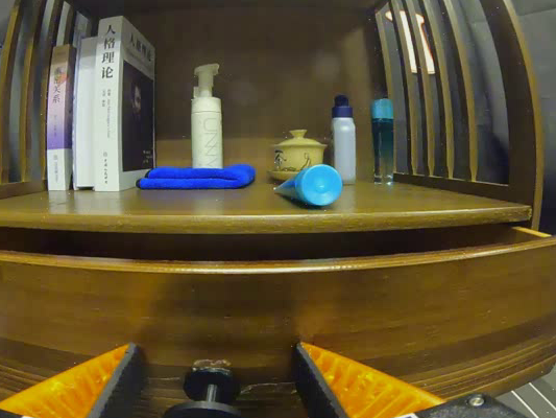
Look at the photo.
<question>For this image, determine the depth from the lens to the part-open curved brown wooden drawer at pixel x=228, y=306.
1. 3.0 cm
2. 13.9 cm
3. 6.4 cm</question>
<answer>2.</answer>
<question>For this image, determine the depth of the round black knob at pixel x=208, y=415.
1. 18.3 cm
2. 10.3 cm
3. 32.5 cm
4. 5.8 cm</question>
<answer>2.</answer>
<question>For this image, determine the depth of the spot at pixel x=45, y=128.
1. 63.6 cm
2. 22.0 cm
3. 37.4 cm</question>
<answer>3.</answer>
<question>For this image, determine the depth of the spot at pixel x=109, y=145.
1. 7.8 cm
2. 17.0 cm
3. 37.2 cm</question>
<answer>3.</answer>
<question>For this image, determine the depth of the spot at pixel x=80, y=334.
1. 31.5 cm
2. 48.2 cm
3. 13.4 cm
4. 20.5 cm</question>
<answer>3.</answer>
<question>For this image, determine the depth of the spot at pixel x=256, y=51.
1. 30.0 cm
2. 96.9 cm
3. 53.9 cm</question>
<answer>3.</answer>
